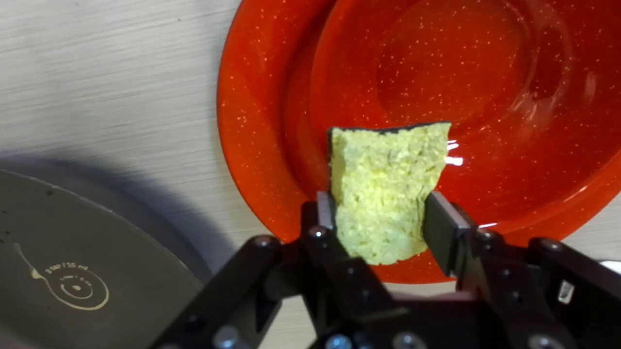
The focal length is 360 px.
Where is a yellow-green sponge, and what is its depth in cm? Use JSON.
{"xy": [388, 179], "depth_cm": 15.1}
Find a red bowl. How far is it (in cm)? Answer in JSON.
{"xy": [451, 68], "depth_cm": 21.0}
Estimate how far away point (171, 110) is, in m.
0.24
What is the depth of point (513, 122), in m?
0.22
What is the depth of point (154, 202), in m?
0.28
